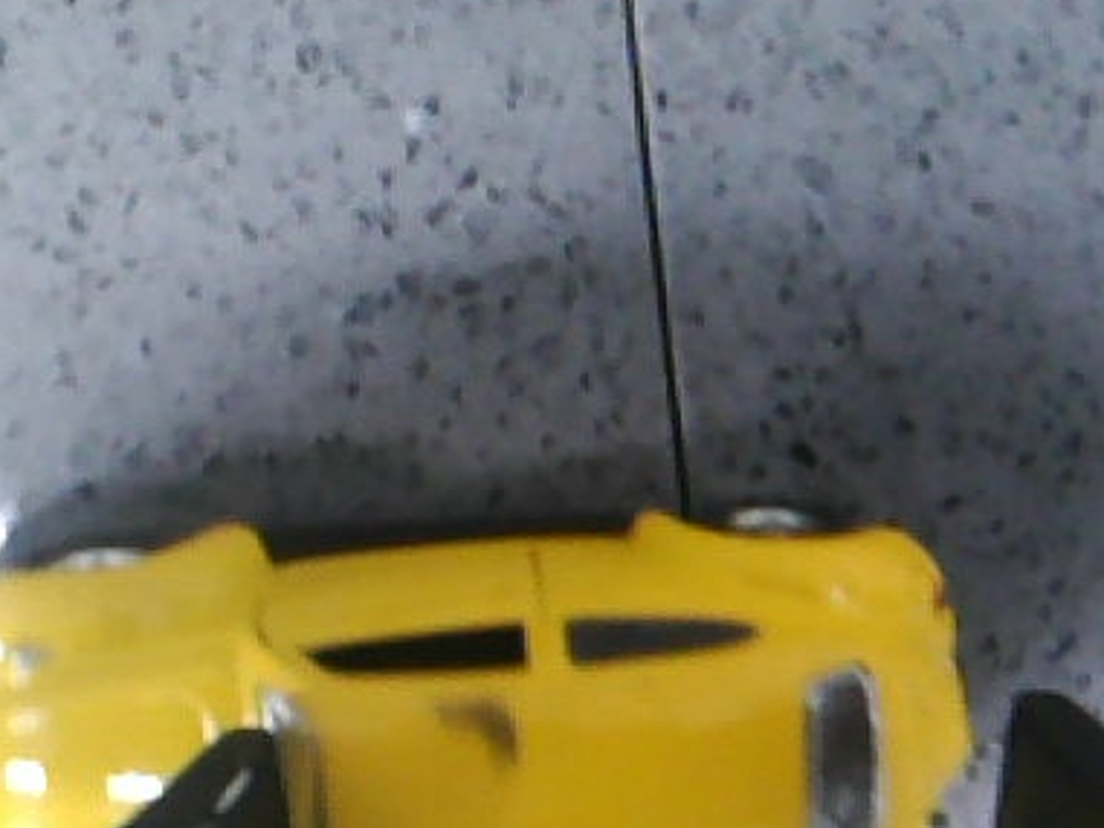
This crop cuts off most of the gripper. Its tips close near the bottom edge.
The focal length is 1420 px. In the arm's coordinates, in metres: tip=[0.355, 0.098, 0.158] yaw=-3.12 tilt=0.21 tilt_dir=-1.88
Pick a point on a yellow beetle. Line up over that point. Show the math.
Yellow beetle: at (607, 777)
Going straight down, the gripper lands at: (671, 824)
Offset right in the picture ≈ -0.006 m
Offset up in the picture ≈ 0.006 m
Picture right, in the arm's axes = (cos(yaw), sin(yaw)) = (cos(-3.12), sin(-3.12)) = (-1.000, -0.022)
Picture up, in the arm's axes = (-sin(yaw), cos(yaw)) = (0.022, -1.000)
Move = offset right · picture right + offset up · picture up = -0.006 · (-1.000, -0.022) + 0.006 · (0.022, -1.000) = (0.006, -0.006) m
Goal = tip + move = (0.355, 0.098) + (0.006, -0.006) = (0.361, 0.092) m
Distance to move = √(0.006² + (-0.006)²) = 0.008 m
Lined up before the move (within 0.02 m)? 0.008 < 0.02, so yes
